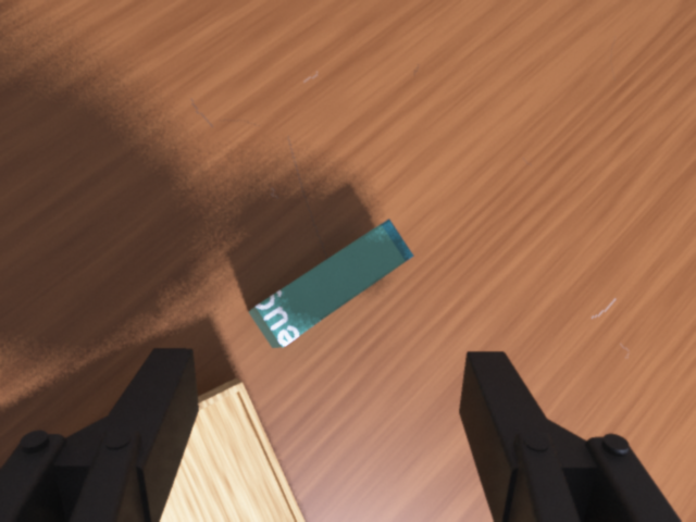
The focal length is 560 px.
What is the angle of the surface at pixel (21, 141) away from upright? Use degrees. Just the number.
90

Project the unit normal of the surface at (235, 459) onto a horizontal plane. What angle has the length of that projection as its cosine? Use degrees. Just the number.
90

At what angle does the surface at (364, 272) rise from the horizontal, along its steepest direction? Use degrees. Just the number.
0

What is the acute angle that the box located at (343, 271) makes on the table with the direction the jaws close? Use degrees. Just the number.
35

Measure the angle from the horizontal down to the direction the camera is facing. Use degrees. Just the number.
72

